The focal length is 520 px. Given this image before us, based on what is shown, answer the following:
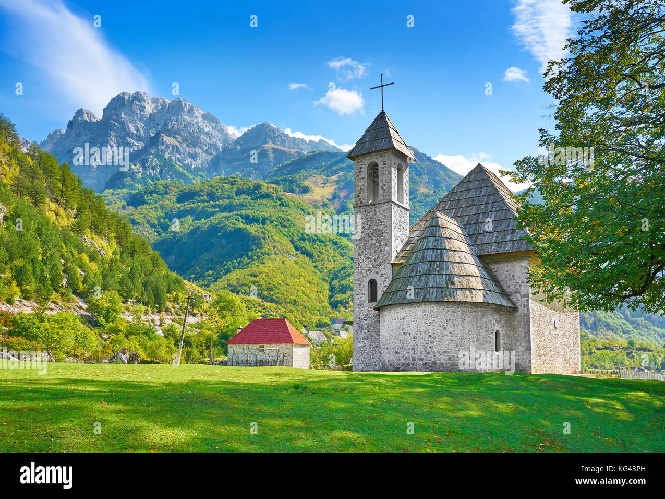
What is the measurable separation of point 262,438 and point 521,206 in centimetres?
1512

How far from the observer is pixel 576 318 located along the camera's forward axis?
31101 mm

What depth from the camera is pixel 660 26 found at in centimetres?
1621

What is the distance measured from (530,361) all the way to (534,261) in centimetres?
505

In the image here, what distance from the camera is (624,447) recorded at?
458 inches

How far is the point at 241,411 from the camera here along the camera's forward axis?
34.8 feet

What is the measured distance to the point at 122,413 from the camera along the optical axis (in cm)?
947

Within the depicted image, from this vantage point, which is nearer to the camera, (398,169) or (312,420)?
(312,420)

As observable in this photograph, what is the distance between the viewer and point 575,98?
17.8 m

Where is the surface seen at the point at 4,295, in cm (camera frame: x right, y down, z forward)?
(-3483, 491, 5518)

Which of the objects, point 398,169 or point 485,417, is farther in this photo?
point 398,169

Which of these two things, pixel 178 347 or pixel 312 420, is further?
pixel 178 347

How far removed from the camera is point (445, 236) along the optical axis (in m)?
25.2

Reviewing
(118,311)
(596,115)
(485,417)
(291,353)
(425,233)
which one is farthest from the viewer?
(118,311)

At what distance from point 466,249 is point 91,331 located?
44183 mm

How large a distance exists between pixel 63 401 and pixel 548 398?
12716mm

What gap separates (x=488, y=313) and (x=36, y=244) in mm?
61582

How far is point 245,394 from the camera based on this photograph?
40.5ft

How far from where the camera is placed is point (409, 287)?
23.7 metres

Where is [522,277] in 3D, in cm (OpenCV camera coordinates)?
(948, 141, 2581)

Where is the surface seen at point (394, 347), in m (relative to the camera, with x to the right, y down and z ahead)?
(2.82, 4.48, 23.75)

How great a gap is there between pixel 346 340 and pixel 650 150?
1550 inches

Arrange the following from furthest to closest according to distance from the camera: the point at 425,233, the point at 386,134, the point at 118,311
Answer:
the point at 118,311 > the point at 386,134 > the point at 425,233
